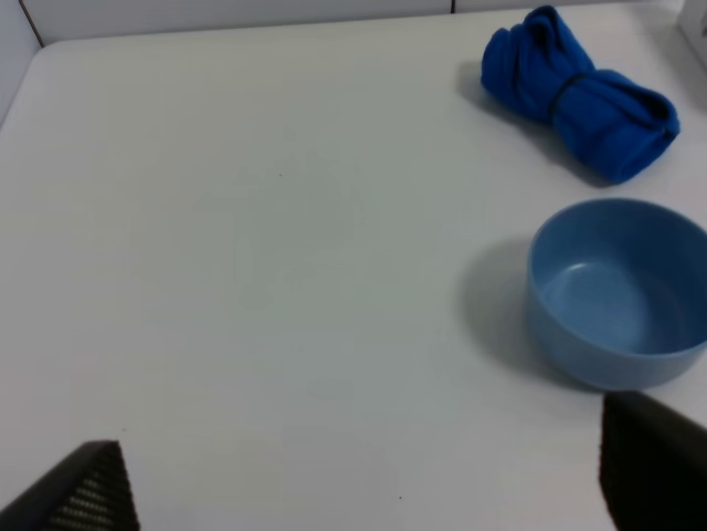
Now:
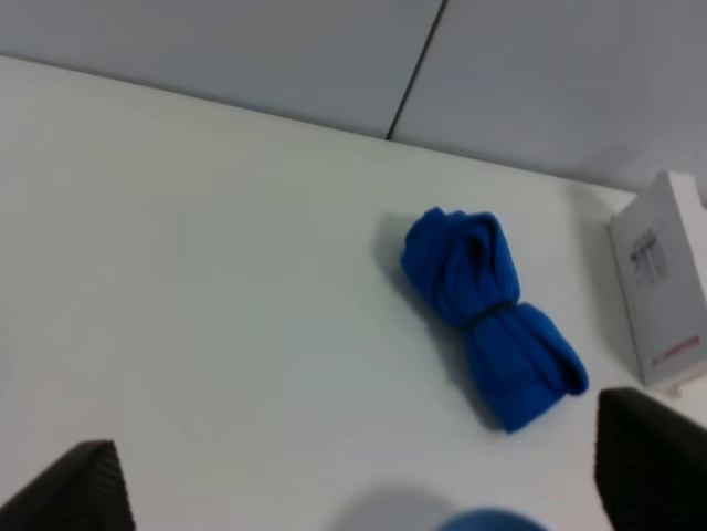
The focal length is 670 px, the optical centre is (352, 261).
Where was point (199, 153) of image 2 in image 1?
[294, 58]
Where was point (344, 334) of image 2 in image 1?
[446, 149]
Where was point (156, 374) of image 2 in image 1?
[298, 199]
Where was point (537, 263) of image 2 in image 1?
[614, 67]
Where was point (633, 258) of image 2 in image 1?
[704, 33]
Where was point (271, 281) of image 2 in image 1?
[374, 126]
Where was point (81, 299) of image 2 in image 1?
[229, 164]
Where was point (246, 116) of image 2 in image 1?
[326, 26]
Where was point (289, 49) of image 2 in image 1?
out of view
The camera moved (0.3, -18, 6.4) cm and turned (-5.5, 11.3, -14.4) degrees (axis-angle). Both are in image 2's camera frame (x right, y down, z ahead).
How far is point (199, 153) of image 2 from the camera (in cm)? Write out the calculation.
Same point in image 1: (294, 58)
Lens distortion: small
Corrected for the turn = (294, 58) rotated by (5.5, -11.3, 14.4) degrees = (219, -47)
Disparity in y = -47 − 153 = -200 px
Pixels from centre = -47 − 261 = -308 px
Depth = (focal length × move down − pixels from centre × move ahead) ÷ disparity = (670 × (-18) − (-308) × 6.4) ÷ (-200) = (-12060 − (-1971.2)) ÷ (-200) = -10088.8 ÷ (-200) = 50.4 cm
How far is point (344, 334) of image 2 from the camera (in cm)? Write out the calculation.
Same point in image 1: (446, 149)
Lens distortion: small
Corrected for the turn = (446, 149) rotated by (5.5, -11.3, 14.4) degrees = (348, 95)
Disparity in y = 95 − 334 = -239 px
Pixels from centre = 95 − 261 = -166 px
Depth = (focal length × move down − pixels from centre × move ahead) ÷ disparity = (670 × (-18) − (-166) × 6.4) ÷ (-239) = (-12060 − (-1062.4)) ÷ (-239) = -10997.6 ÷ (-239) = 46.0 cm
